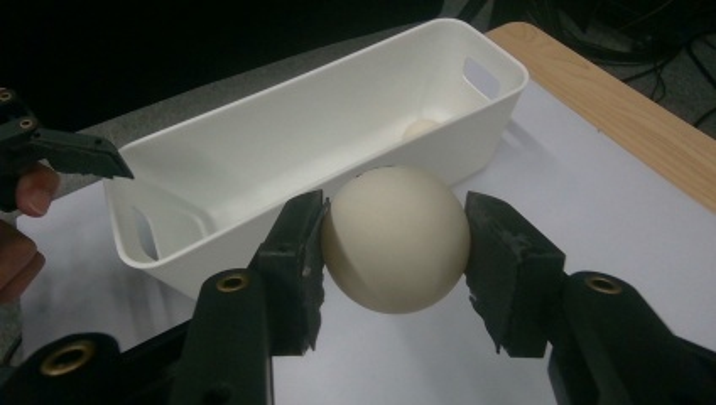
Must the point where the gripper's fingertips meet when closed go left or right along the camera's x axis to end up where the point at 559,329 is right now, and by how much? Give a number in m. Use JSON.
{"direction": "right", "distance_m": 0.029}

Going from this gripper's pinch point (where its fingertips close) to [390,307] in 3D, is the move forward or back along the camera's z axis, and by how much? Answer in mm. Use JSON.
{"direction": "back", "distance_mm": 24}

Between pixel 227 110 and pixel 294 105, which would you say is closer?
pixel 227 110

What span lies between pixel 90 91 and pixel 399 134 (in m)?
1.12

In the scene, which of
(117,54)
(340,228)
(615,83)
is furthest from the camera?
(117,54)

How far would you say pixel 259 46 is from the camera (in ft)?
3.90

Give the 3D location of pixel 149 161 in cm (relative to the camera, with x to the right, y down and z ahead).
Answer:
(-14.4, -2.8, 25.2)

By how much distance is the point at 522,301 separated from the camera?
7.1 centimetres

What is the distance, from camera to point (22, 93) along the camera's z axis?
99.4 cm

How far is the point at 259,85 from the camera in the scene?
1.39 metres

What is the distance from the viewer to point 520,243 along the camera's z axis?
0.07 meters

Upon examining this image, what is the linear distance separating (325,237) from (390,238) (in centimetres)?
1.8

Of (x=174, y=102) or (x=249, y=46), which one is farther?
(x=174, y=102)

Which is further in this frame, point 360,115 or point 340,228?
point 360,115

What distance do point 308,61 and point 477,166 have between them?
1.27 m

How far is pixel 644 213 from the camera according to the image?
11.44 inches

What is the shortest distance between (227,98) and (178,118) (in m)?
0.19

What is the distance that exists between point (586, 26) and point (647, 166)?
3.927 feet

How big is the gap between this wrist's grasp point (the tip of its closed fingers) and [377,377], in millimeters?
167

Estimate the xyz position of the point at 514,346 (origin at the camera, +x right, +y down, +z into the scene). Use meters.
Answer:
(0.032, 0.030, 0.075)

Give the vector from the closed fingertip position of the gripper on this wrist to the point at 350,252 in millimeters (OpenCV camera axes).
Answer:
(-10, 5, -27)

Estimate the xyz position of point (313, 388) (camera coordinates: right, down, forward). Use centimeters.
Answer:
(-2.9, 12.2, 23.9)

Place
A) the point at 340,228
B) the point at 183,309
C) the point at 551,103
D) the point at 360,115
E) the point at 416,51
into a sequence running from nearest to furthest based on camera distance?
the point at 340,228 < the point at 183,309 < the point at 416,51 < the point at 360,115 < the point at 551,103

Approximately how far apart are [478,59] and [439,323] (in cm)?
20.2

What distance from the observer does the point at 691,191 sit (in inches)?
12.60

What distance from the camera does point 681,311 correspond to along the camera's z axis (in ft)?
0.82

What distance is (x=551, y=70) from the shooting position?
1.387 ft
